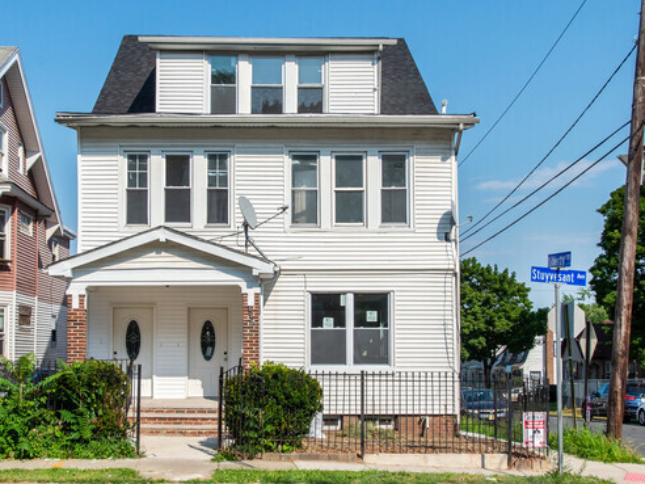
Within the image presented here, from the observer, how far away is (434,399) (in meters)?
17.7

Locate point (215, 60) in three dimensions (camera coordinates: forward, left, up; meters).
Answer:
(18.31, 2.46, 4.16)

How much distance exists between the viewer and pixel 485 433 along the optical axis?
49.9ft

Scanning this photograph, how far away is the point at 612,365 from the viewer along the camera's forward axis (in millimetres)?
15009

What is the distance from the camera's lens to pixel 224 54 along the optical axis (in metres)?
18.3

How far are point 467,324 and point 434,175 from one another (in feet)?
104

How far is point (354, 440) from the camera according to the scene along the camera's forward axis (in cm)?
1476

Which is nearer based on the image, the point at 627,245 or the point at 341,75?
the point at 627,245

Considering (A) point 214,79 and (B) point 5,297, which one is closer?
(A) point 214,79

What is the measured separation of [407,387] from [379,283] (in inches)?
99.1

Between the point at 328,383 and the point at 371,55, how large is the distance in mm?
7559

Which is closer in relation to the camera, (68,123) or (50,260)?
(68,123)

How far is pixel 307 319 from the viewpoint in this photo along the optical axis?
17.7 metres

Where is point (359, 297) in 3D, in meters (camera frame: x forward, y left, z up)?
(17.92, -0.83, -1.23)

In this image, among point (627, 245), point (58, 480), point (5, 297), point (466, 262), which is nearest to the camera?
point (58, 480)

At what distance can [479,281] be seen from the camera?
50.6 metres

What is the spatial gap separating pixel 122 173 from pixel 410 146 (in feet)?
21.3

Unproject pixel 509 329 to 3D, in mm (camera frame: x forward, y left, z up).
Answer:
(48916, -11289, -5312)

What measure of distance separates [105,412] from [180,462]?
58.8 inches

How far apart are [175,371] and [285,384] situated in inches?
223

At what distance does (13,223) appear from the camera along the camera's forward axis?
2384cm

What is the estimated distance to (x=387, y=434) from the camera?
48.9 feet

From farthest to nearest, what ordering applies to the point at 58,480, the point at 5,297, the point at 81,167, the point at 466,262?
the point at 466,262, the point at 5,297, the point at 81,167, the point at 58,480
